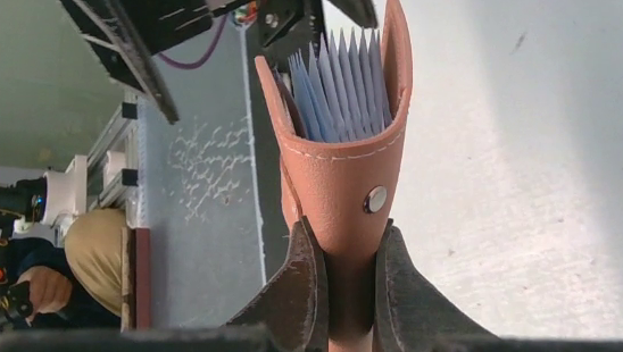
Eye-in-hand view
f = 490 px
how far between the person seen at (46, 288) and pixel (81, 236) Answer: 24 centimetres
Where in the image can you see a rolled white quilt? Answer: rolled white quilt not visible
What depth would a depth sensor at the camera report for pixel (118, 136)? Answer: 93 centimetres
